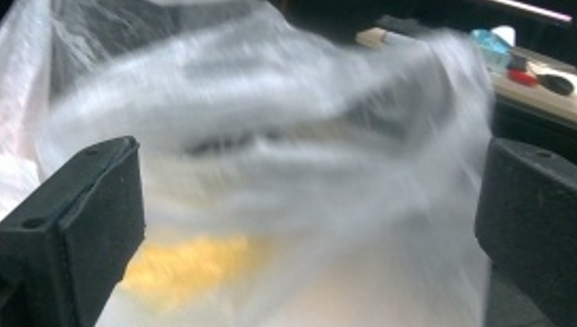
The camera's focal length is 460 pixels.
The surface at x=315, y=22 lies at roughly 2.0 metres from the camera.
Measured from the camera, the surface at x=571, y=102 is 1.1 metres away.
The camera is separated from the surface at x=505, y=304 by 1.6 metres.
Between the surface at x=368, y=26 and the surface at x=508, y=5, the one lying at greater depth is the surface at x=368, y=26.
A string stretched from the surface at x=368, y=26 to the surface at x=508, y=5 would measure 0.6 metres.
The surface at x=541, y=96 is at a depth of 1.1 metres.
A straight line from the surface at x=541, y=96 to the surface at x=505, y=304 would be 0.8 metres long.
